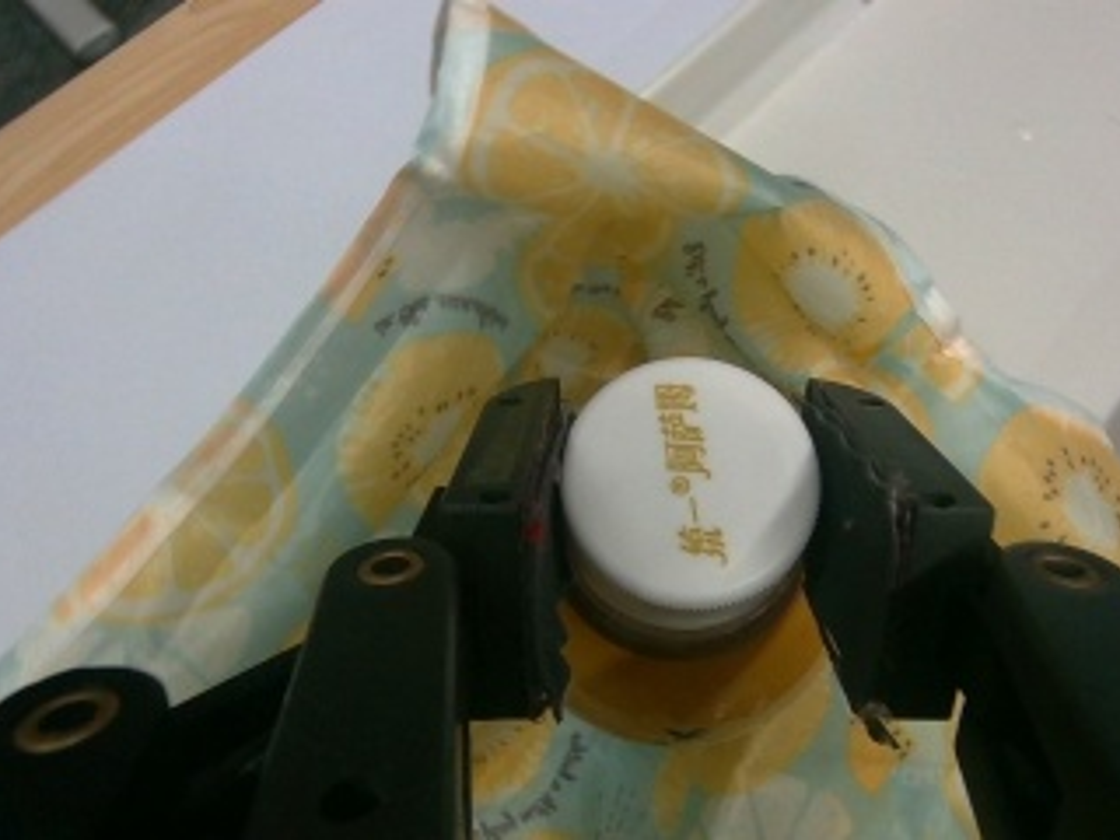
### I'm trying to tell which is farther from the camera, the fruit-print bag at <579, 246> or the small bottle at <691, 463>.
It would be the fruit-print bag.

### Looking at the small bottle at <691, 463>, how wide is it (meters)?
I'd say 0.027m.

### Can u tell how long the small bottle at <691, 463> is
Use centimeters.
Looks like 5.5cm.

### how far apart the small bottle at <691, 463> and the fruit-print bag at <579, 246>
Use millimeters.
Approximately 88mm.

